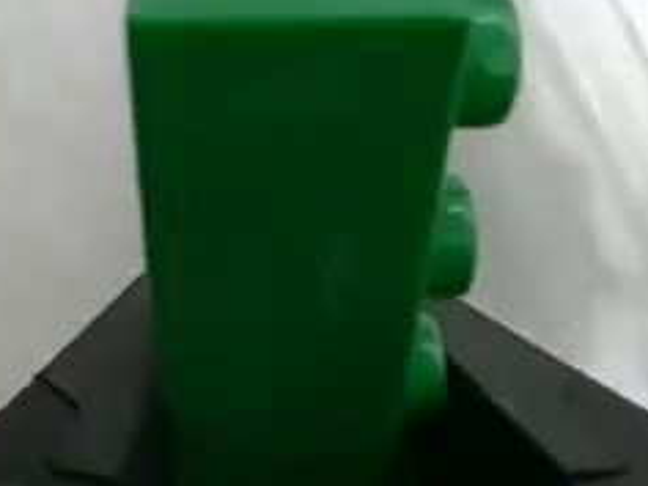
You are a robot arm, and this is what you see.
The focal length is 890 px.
Question: Need the farther of the green block at <292, 185> and point <517, 253> from the camera. Tell me briefly.
Answer: Point <517, 253>, I'd say.

Question: Is point <443, 454> nearer the camera than point <550, 12> is?
Answer: Yes.

Question: Give me the depth of point <415, 218>. Tell me briefly.
Answer: Maybe 2.5 inches.

Question: Which is nearer in depth, point <599, 336> or point <240, 278>? Answer in a sentence.
Answer: The nearer one is point <240, 278>.

